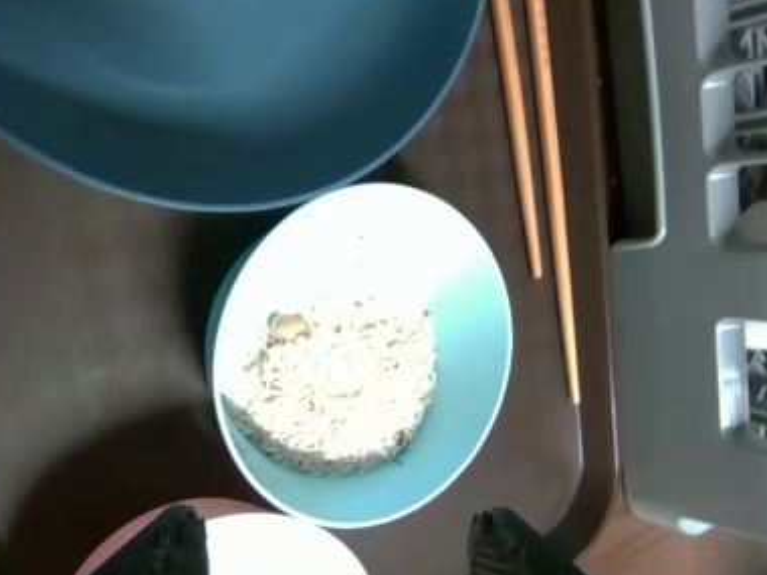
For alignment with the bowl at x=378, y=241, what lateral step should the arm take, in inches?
right 0.7

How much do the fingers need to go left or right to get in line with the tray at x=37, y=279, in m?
left 0.098

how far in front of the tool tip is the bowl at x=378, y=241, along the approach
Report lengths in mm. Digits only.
169

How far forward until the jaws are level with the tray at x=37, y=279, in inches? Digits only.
5.0

